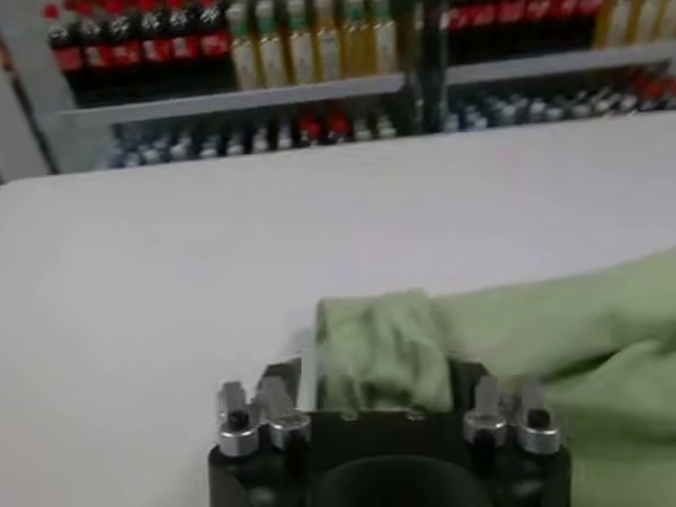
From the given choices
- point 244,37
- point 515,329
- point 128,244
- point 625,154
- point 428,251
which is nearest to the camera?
point 515,329

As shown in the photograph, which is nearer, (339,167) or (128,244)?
(128,244)

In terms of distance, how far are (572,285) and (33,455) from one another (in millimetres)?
321

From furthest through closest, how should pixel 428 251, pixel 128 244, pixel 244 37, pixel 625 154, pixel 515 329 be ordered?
1. pixel 244 37
2. pixel 625 154
3. pixel 128 244
4. pixel 428 251
5. pixel 515 329

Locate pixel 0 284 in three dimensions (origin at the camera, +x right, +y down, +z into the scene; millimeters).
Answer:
(-267, 25, 361)

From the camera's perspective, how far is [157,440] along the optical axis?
23.0cm

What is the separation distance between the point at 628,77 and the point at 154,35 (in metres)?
1.397

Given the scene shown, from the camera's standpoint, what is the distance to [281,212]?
421 millimetres

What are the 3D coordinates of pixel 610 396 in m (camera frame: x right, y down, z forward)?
(0.135, 0.070, 0.219)

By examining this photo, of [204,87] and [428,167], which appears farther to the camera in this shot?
[204,87]

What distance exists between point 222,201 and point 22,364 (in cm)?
22.0

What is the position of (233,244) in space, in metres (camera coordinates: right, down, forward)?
(-0.087, -0.007, 0.383)

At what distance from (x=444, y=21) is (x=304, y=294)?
98.1cm

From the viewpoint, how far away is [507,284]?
0.309 meters

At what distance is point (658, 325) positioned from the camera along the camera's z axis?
0.252 m

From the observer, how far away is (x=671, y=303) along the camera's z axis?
10.37 inches

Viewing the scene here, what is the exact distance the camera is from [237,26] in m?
1.136

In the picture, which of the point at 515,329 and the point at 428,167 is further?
the point at 428,167

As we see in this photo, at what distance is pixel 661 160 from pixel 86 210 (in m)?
0.580

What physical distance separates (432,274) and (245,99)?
3.303 ft

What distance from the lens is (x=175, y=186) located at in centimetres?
48.6

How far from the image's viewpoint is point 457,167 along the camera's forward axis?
0.470 meters

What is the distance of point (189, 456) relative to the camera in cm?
22.0
